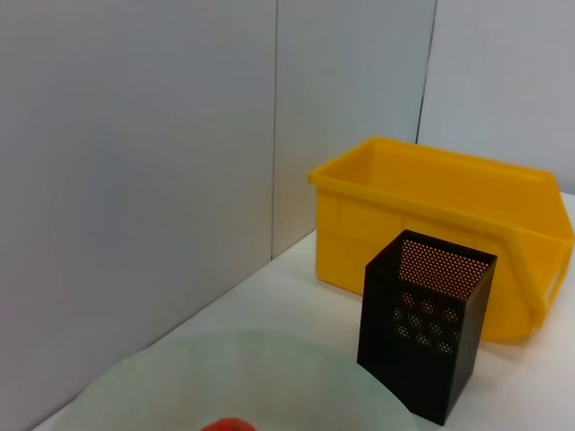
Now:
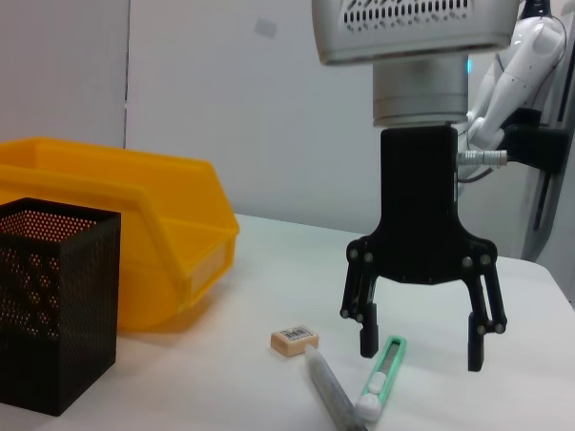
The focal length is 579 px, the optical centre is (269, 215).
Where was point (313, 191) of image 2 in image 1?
out of view
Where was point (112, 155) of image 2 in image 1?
[447, 160]
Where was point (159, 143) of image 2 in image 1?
[458, 112]
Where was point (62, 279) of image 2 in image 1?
[463, 326]
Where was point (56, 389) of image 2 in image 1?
[445, 406]
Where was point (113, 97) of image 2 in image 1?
[418, 69]
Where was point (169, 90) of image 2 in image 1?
[474, 58]
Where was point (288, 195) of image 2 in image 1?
out of view
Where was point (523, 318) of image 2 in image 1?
out of view
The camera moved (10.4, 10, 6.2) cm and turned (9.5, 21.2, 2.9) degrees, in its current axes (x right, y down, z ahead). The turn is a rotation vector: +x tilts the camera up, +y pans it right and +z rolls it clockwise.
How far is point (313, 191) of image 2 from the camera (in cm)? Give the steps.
Same point in image 1: out of view, so can't triangulate
Estimated depth: about 86.1 cm
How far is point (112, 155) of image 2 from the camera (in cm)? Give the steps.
Same point in image 1: (447, 160)
Lens distortion: small
With the camera's turn undone = (447, 160) rotated by (-9.5, -21.2, -2.9) degrees = (226, 254)
Parallax in x = 226 - 112 = 114 px
Pixels from centre = 226 - 269 = -43 px
Depth = (focal length * move right - pixels from centre * move ahead) / parallax = (579 * 10.4 - (-43) * 6.2) / 114 = (6021.6 - (-266.6)) / 114 = 6288.2 / 114 = 55.2 cm
